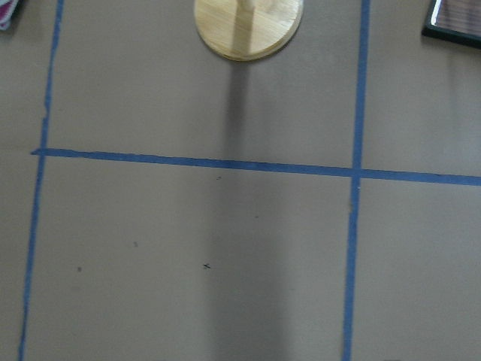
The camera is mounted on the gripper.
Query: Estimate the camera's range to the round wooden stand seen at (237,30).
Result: 41.9 cm or so.
